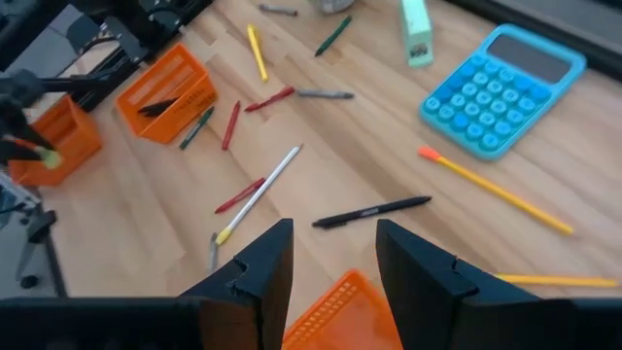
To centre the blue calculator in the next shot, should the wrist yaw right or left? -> Right
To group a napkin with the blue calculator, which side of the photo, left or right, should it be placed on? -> Right
